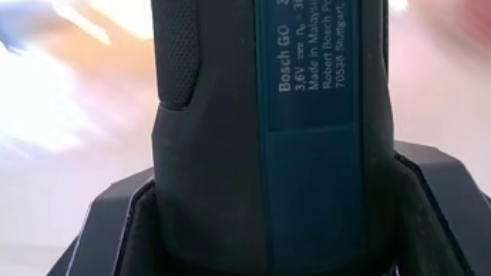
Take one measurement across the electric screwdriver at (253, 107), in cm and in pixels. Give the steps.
Physical size ≈ 3.1 cm
Edge pixels: (158, 111), (388, 103)
Size in pixels = √((388 - 158)² + (111 - 103)²) = 230 px
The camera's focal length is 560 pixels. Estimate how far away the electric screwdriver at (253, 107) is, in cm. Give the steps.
Depth = focal length × physical size / size in pixels = 560 × 3.1 / 230 = 7.5 cm
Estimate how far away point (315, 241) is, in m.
0.074
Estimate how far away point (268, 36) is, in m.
0.067
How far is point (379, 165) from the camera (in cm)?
7.5
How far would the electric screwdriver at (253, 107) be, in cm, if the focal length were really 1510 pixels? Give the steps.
Depth = focal length × physical size / size in pixels = 1510 × 3.1 / 230 = 20.4 cm
